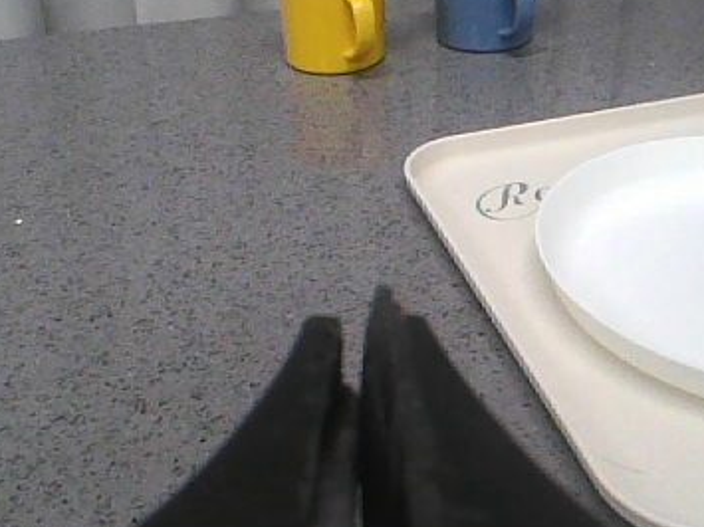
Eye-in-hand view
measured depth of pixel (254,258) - 44.0 centimeters
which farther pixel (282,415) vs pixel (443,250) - pixel (443,250)
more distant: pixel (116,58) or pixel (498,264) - pixel (116,58)
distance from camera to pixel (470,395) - 10.0 centimeters
